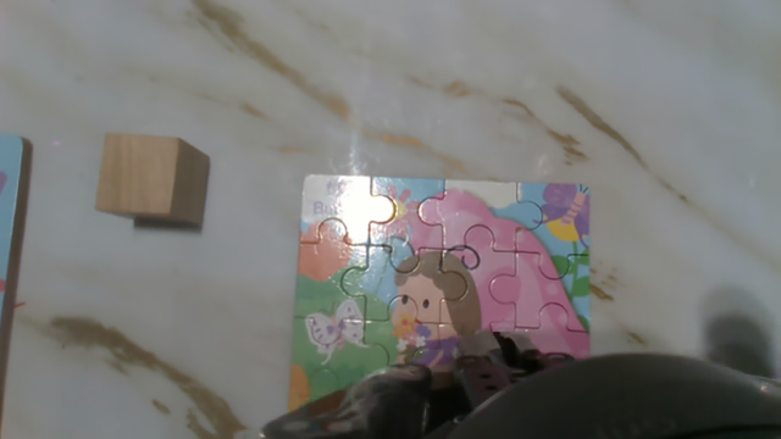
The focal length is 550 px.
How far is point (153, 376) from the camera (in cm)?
22.7
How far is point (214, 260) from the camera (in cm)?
23.2
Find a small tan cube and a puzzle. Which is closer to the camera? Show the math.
Small tan cube: pixel (153, 183), depth ≈ 20.7 cm
Puzzle: pixel (441, 260), depth ≈ 22.8 cm
Depths: 20.7 < 22.8
Answer: small tan cube
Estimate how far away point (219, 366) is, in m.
0.227
